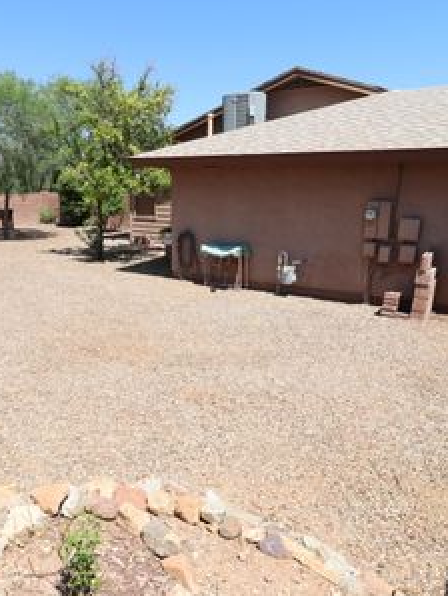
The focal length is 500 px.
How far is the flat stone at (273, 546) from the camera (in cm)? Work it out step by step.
Endpoints: (257, 547), (287, 547)
Actual size ≈ 16.3 cm
Size in the image = 287 − 257 = 30 px
Distance from the camera = focal length × actual size ÷ size in the image = 500 × 16.3 ÷ 30 = 271.7 cm
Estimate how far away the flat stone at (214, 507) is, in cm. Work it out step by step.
Endpoints: (212, 490), (212, 524)
Actual size ≈ 20.4 cm
Size in the image = 524 − 490 = 34 px
Distance from the camera = focal length × actual size ÷ size in the image = 500 × 20.4 ÷ 34 = 300.0 cm
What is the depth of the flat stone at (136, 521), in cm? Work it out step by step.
Endpoints: (118, 507), (149, 522)
Actual size ≈ 20.1 cm
Size in the image = √((149 − 118)² + (522 − 507)²) = 34 px
Distance from the camera = focal length × actual size ÷ size in the image = 500 × 20.1 ÷ 34 = 295.6 cm
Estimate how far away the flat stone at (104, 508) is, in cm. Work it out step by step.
Endpoints: (87, 508), (118, 508)
Actual size ≈ 18.0 cm
Size in the image = 118 − 87 = 31 px
Distance from the camera = focal length × actual size ÷ size in the image = 500 × 18.0 ÷ 31 = 290.3 cm
